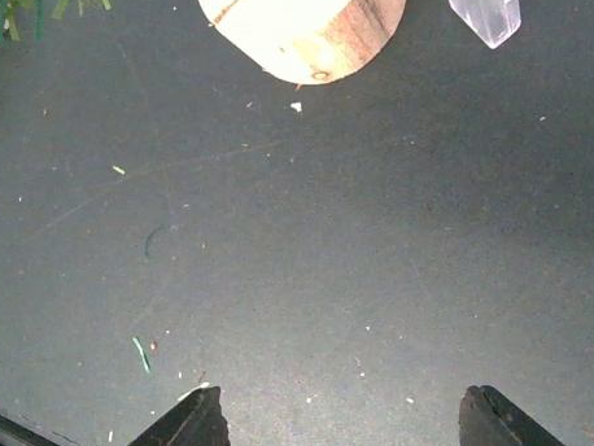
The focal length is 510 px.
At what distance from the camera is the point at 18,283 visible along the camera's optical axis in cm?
35.0

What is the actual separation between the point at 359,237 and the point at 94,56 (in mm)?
221

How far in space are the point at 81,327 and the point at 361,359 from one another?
7.21 inches

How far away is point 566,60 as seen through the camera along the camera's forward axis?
0.220 m

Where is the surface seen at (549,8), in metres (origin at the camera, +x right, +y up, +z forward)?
(0.115, 0.098, 0.225)

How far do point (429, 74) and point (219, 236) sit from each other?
0.461 feet

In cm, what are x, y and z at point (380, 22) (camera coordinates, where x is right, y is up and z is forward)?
(4.0, 9.5, 24.1)

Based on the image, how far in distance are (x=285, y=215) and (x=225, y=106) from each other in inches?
2.97

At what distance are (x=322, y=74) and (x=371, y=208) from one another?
0.073m

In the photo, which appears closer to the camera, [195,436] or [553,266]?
[195,436]

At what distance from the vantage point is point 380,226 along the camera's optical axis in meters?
0.248

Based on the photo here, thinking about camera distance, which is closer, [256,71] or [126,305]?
[256,71]

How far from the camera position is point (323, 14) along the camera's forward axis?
216 millimetres

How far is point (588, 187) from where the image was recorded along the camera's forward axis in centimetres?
21.1

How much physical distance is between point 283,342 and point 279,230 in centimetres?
5.9

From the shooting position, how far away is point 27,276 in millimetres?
347

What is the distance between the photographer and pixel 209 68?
0.991ft

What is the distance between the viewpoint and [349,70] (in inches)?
10.24

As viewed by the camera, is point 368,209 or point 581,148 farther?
point 368,209

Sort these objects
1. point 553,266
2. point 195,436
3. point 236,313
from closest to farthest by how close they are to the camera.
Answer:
point 195,436
point 553,266
point 236,313

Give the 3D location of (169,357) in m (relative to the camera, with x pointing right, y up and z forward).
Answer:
(-0.073, -0.077, 0.293)

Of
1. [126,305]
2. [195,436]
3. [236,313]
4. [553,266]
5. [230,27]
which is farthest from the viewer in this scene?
[126,305]

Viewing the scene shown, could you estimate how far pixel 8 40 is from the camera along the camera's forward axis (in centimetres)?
38.0
